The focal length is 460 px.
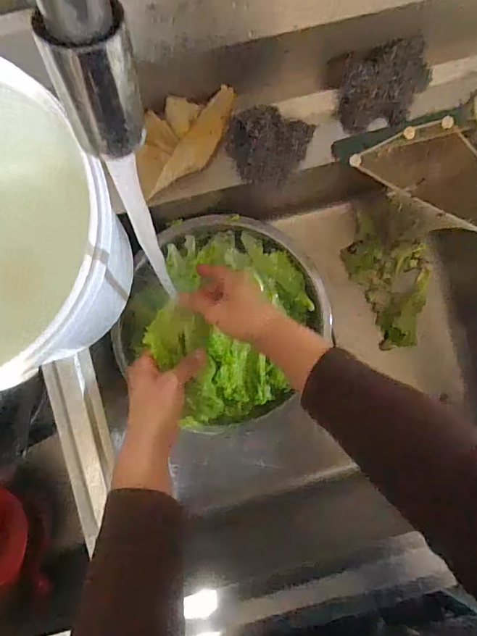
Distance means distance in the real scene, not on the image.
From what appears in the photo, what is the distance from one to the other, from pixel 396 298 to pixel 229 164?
0.363m

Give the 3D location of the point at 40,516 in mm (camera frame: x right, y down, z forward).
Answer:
(-269, 269, 618)

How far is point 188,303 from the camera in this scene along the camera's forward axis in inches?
19.41

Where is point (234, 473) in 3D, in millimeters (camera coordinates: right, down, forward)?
(-6, 237, 695)

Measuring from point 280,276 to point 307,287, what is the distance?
0.126ft

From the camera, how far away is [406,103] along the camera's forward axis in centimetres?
49.0

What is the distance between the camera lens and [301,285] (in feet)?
1.992

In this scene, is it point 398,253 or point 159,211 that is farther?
point 398,253

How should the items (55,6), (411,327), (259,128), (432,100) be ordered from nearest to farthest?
1. (55,6)
2. (259,128)
3. (432,100)
4. (411,327)

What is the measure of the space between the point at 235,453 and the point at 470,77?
57.3 centimetres

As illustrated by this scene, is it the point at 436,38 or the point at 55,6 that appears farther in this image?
the point at 436,38

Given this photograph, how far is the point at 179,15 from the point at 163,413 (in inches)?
13.63

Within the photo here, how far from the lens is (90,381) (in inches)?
18.91

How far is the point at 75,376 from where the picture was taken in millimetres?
475

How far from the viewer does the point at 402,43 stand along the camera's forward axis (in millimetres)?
459

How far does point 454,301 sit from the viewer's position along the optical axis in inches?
27.49

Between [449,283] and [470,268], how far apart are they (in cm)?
3.8

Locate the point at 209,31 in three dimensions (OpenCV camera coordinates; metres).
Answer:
(-0.024, -0.243, 0.386)

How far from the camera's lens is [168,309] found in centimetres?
49.7

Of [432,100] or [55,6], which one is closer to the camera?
[55,6]

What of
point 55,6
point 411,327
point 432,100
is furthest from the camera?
point 411,327

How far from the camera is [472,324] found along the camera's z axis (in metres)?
0.686

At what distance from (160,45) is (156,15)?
2.2 centimetres
